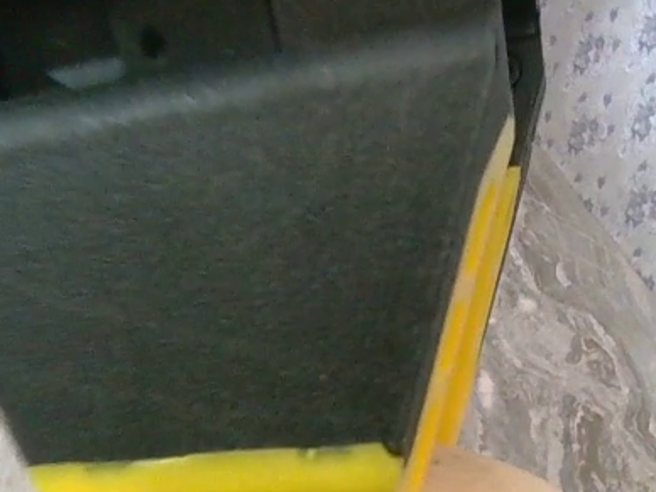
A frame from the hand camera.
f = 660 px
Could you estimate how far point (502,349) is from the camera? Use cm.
The camera is 47.7 cm from point (502,349).
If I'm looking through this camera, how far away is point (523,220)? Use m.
Looks like 0.614 m.
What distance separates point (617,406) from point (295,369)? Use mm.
About 497 mm apart.
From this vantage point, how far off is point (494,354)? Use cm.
About 47.1 cm from the camera.
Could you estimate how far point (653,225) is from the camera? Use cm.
That's 57.7 cm.
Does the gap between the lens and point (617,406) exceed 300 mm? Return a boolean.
True
